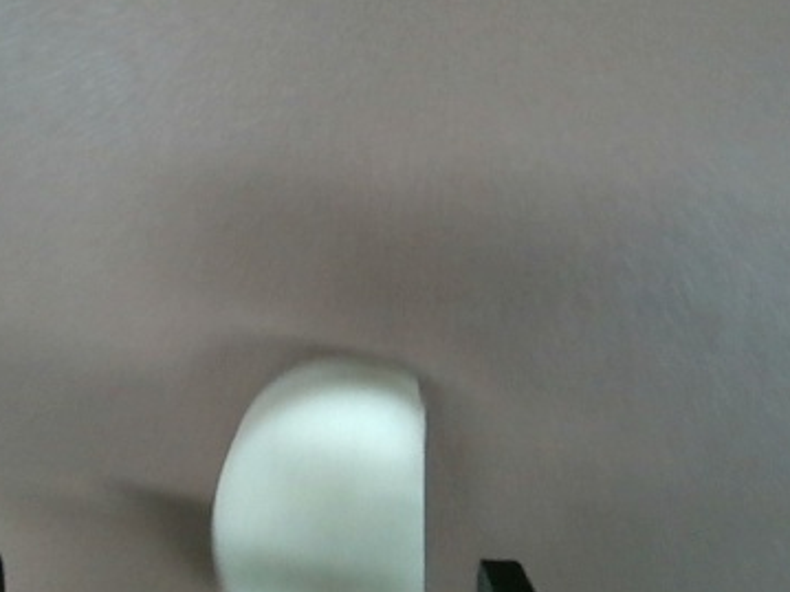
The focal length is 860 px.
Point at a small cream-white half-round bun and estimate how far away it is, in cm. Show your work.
Pixel: (324, 529)
Opposite edges: (212, 531), (425, 531)
Span in the image = 425 - 212 = 213 px
Physical span ~ 4.3 cm
Depth = focal length * physical span / span in the image = 860 * 4.3 / 213 = 17.4 cm
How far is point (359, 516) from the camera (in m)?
0.168
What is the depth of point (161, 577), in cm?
20.6
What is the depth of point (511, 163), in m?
0.191
